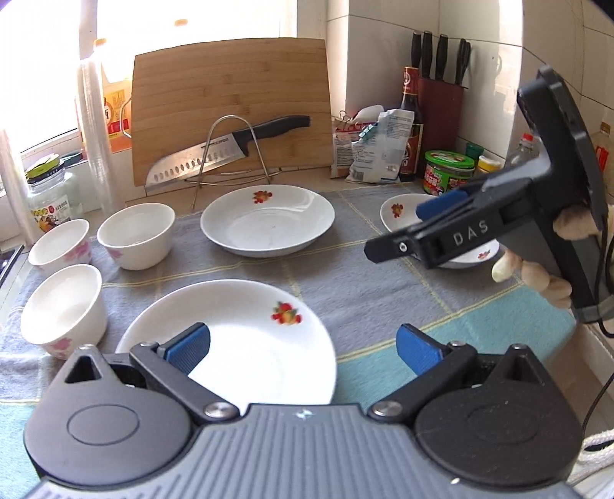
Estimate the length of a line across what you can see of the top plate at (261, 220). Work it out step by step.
Real span ≈ 17.8 cm
Opposite edges: (200, 224), (334, 217)
Span in pixels = √((334 - 200)² + (224 - 217)²) = 134 px
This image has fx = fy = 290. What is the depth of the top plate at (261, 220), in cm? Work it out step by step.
Depth = focal length × real span / span in pixels = 290 × 17.8 / 134 = 38.5 cm
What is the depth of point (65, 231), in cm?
32.4
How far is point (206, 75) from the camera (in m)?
0.399
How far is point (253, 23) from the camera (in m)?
0.520
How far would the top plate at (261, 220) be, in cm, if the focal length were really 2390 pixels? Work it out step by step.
Depth = focal length × real span / span in pixels = 2390 × 17.8 / 134 = 317.5 cm
